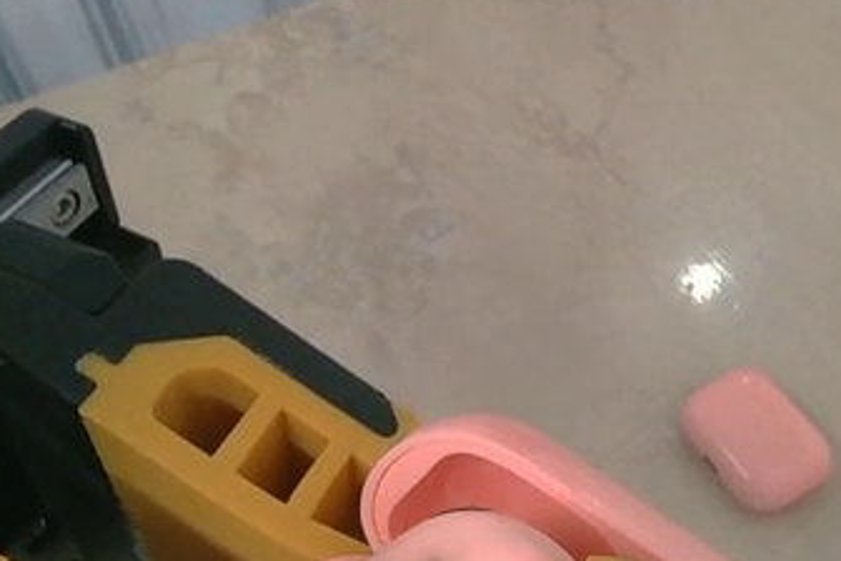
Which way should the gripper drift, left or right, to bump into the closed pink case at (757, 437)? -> right
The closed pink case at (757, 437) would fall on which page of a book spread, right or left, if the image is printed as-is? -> right
